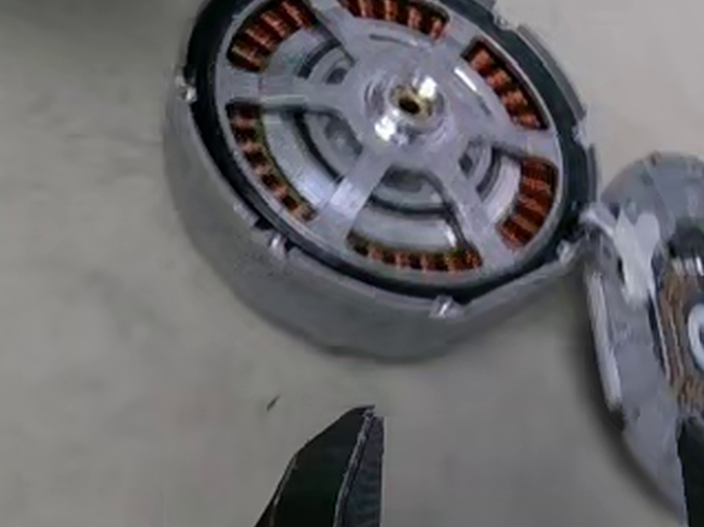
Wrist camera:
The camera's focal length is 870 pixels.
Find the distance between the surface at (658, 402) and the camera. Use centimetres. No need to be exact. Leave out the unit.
17
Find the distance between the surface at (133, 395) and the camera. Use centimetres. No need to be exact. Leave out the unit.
15
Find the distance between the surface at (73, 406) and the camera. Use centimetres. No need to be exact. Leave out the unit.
15
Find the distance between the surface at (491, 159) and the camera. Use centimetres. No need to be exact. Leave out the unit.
18
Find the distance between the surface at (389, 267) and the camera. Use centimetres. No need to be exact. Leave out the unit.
16
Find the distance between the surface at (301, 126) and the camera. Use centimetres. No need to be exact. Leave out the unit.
17
